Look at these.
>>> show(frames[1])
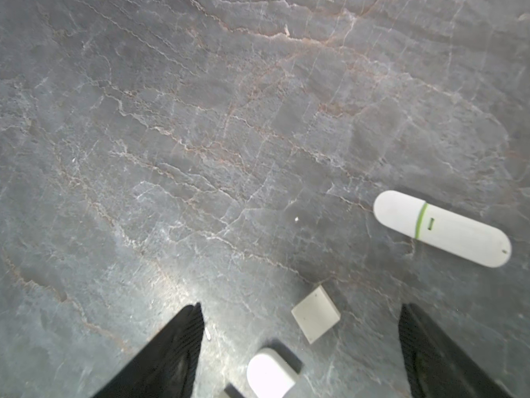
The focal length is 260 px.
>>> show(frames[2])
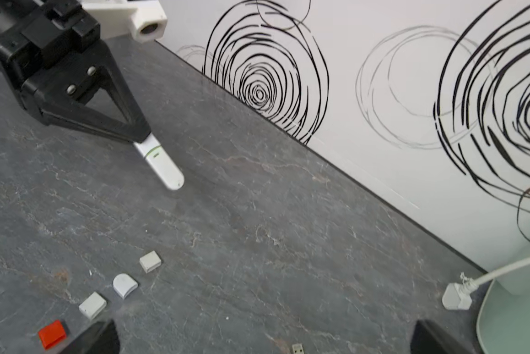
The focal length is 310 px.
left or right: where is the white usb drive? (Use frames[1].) right
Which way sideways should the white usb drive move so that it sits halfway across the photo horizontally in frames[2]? right
